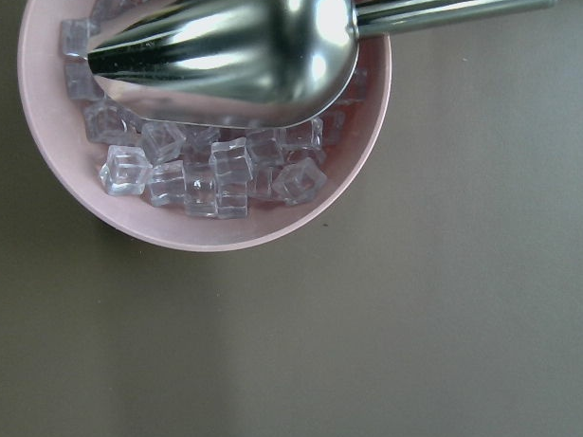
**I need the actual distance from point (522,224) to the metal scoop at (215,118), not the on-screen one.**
about 253mm

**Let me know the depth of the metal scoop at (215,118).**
about 255mm

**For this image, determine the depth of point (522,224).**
about 347mm

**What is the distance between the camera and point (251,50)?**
about 228mm

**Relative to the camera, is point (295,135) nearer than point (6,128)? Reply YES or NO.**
YES

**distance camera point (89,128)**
about 277mm

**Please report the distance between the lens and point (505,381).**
about 352mm

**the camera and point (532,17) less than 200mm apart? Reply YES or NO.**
NO

